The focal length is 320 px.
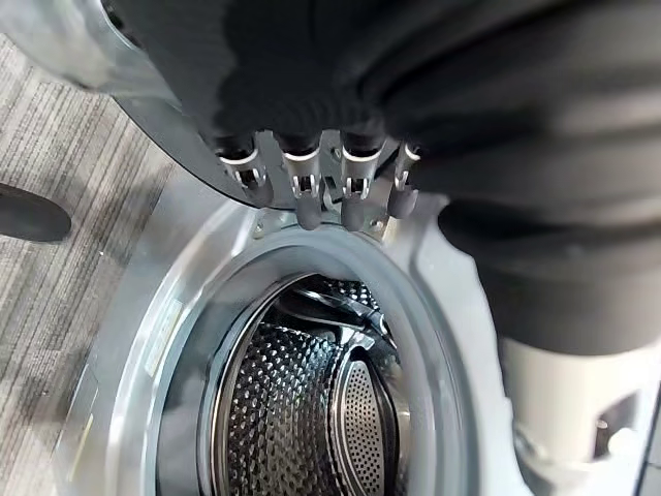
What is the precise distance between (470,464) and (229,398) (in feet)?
1.220

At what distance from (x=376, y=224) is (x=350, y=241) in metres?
0.027

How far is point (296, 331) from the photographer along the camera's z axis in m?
0.634

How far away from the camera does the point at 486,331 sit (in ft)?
0.622

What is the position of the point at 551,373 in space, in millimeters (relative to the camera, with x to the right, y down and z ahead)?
(52, 25, 76)

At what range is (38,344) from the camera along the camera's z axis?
511 millimetres

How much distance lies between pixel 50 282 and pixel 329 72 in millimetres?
632

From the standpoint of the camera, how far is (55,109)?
481 millimetres

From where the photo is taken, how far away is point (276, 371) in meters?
0.620

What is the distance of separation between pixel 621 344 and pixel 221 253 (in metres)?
0.393

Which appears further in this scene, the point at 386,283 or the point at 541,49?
the point at 386,283

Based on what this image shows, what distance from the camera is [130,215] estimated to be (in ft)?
1.886

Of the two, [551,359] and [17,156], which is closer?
[551,359]

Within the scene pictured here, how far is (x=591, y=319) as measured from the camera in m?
0.064

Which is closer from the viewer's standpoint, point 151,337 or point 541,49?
point 541,49

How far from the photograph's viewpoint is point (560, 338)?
0.069 metres

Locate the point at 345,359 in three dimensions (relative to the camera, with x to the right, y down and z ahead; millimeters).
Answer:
(26, 213, 749)

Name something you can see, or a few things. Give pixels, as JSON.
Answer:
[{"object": "drum", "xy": [301, 414]}]
